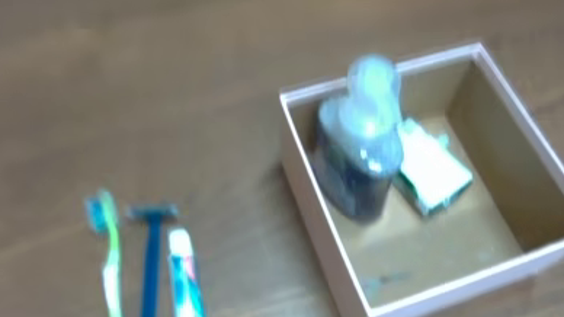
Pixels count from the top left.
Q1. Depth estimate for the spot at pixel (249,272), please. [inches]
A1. Somewhere near 16.3 in.

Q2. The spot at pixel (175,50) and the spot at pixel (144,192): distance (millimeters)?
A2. It's about 178 mm.

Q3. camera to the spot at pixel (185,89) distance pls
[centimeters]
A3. The spot at pixel (185,89) sits about 51.8 cm away.

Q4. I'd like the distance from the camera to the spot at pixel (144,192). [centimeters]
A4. Depth: 45.6 cm.

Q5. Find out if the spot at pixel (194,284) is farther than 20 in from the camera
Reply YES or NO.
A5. NO

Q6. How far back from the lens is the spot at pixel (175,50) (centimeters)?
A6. That's 54.6 cm.

